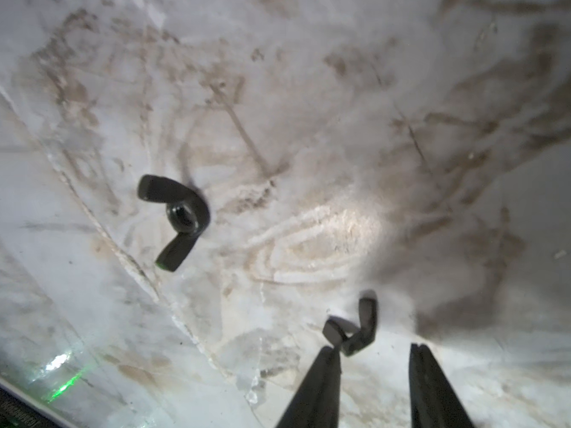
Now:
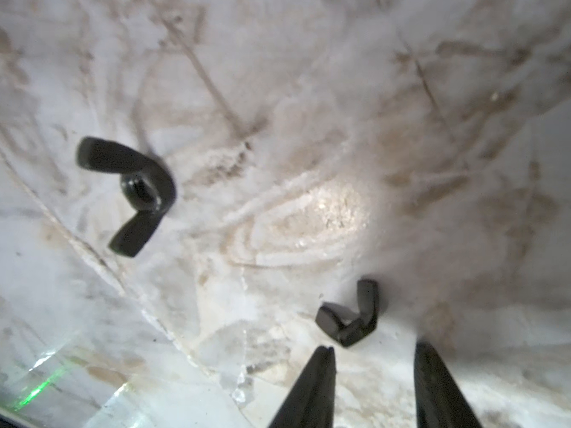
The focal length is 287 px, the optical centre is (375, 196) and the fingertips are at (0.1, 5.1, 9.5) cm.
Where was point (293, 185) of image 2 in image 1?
[308, 216]
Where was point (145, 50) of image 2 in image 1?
[194, 105]
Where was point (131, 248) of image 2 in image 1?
[172, 264]
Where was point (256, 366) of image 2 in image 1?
[269, 370]
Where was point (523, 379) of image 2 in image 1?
[502, 392]
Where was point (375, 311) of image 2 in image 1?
[374, 326]
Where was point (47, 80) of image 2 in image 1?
[112, 124]
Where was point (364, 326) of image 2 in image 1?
[364, 339]
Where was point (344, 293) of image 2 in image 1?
[348, 309]
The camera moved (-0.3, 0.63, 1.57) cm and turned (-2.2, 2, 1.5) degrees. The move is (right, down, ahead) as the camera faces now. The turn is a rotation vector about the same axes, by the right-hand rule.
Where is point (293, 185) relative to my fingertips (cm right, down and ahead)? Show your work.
Match in image 1: (308, 216)
Lens distortion: small
Without the rotation = (308, 216) rotated by (2.2, -2, -1.5) degrees = (298, 207)
Disparity in y = 207 - 185 = 22 px
Pixels from centre = 207 - 196 = 11 px
Depth = (focal length * move down - pixels from centre * move ahead) / disparity = (287 * 0.63 - 11 * 1.57) / 22 = (180.81 - 17.27) / 22 = 163.54 / 22 = 7.4 cm
Right of the camera = (x - centre x) * depth / focal length = (293 - 375) * 7.4 / 287 = -2.1 cm
Down from the camera = (y - centre y) * depth / focal length = (185 - 196) * 7.4 / 287 = -0.3 cm
From the fingertips = (right, down, depth) - fingertips = (-2.1, -0.3, 7.4) - (0.1, 5.1, 9.5) = (-2.2, -5.4, -2.1) cm
Between the fingers? no
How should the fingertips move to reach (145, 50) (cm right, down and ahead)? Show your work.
Match in image 1: (194, 105)
Lens distortion: small
Without the rotation = (194, 105) rotated by (2.2, -2, -1.5) degrees = (175, 96)
Disparity in y = 96 - 50 = 46 px
Pixels from centre = 96 - 196 = -100 px
Depth = (focal length * move down - pixels from centre * move ahead) / disparity = (287 * 0.63 - (-100) * 1.57) / 46 = (180.81 - (-157)) / 46 = 337.81 / 46 = 7.3 cm
Right of the camera ≈ -5.9 cm
Down from the camera ≈ -3.5 cm
From the fingertips = (right, down, depth) - fingertips = (-5.9, -3.5, 7.3) - (0.1, 5.1, 9.5) = (-6.0, -8.6, -2.2) cm
Between the fingers? no
